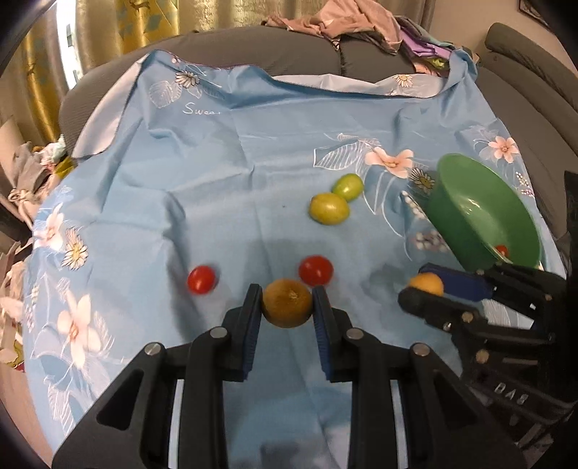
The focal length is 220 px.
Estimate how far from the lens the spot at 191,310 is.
Looks like 177 mm.
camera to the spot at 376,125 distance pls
It's 405 mm away.
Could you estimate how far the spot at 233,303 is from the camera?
196 mm.
